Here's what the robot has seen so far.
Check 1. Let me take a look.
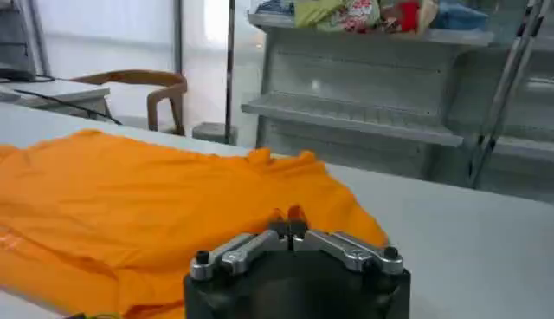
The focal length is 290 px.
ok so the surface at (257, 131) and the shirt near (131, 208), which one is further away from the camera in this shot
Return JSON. {"answer": "surface at (257, 131)"}
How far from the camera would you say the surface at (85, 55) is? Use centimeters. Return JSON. {"answer_cm": 214.0}
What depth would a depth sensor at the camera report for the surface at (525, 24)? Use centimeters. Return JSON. {"answer_cm": 84.1}
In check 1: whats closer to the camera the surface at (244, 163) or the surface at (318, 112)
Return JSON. {"answer": "surface at (244, 163)"}
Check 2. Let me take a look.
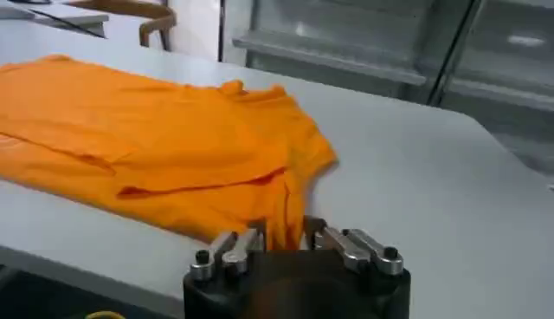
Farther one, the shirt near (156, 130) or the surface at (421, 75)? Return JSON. {"answer": "surface at (421, 75)"}
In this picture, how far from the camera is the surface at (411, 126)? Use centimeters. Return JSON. {"answer_cm": 53.5}
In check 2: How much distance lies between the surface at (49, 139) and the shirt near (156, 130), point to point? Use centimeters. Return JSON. {"answer_cm": 11.0}
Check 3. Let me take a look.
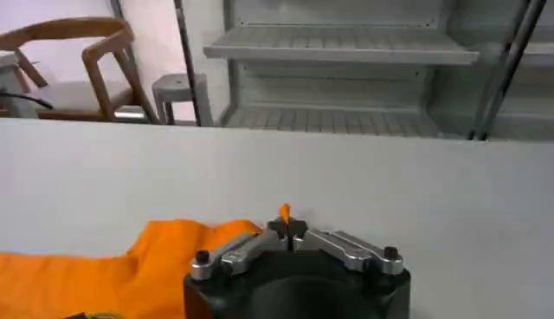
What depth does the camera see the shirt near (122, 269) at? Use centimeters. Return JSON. {"answer_cm": 19.4}
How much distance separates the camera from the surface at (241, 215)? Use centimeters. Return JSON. {"answer_cm": 23.8}
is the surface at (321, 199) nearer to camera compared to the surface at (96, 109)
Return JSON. {"answer": true}
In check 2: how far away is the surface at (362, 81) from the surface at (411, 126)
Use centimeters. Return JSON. {"answer_cm": 119.0}
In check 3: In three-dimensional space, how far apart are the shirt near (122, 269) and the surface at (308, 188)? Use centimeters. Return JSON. {"answer_cm": 15.9}
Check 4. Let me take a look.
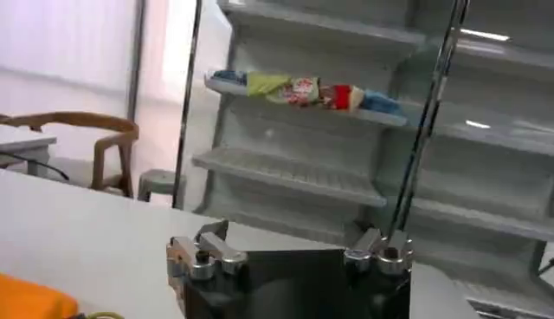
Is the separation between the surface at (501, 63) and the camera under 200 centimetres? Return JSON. {"answer": true}
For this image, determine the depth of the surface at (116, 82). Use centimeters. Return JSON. {"answer_cm": 194.9}
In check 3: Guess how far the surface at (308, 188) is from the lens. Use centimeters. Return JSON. {"answer_cm": 26.4}
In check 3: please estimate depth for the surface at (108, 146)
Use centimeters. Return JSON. {"answer_cm": 33.4}
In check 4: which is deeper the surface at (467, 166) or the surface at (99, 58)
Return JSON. {"answer": "surface at (99, 58)"}
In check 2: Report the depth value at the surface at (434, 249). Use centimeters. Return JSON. {"answer_cm": 26.6}
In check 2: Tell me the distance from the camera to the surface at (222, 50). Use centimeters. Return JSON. {"answer_cm": 130.0}
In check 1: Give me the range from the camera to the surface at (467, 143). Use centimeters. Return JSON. {"answer_cm": 114.9}
